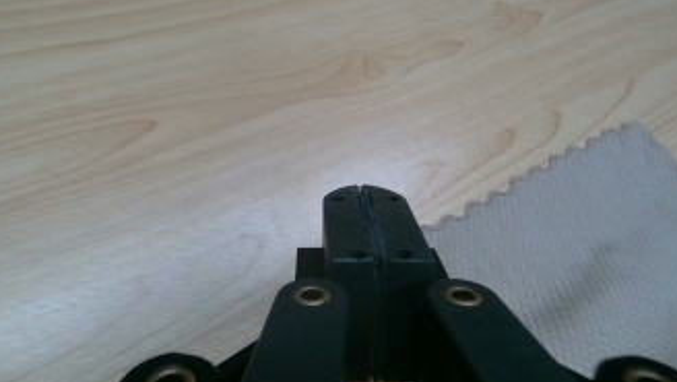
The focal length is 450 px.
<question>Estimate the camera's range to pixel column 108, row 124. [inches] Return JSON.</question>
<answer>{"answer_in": 6.8}</answer>
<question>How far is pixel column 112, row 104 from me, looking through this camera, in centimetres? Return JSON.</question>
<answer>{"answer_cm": 17.8}</answer>
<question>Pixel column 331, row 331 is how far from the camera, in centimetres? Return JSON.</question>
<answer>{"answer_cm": 6.6}</answer>
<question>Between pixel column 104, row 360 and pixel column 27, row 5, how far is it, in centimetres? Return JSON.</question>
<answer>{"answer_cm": 16.1}</answer>
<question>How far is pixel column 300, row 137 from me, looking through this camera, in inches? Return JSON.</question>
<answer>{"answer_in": 7.6}</answer>
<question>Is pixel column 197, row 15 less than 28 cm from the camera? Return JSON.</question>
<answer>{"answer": true}</answer>
